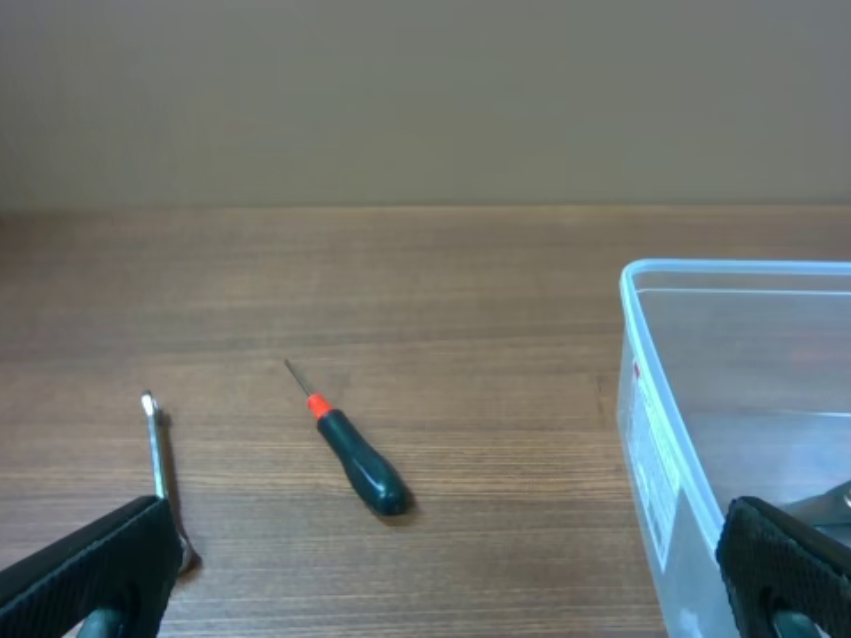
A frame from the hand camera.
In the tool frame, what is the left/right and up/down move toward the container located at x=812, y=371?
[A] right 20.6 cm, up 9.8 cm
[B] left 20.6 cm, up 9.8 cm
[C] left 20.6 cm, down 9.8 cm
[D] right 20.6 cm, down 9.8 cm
D
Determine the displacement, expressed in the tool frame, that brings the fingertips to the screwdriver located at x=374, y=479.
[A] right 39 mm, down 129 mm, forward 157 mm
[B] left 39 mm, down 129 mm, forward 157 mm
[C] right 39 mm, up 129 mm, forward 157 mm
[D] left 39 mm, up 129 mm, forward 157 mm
B
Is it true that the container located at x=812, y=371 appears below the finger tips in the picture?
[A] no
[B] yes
A
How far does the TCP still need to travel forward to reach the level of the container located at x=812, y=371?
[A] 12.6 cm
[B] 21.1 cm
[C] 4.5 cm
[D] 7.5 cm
B
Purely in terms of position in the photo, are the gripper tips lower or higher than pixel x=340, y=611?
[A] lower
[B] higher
B
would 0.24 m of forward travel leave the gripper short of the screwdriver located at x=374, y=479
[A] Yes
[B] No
B
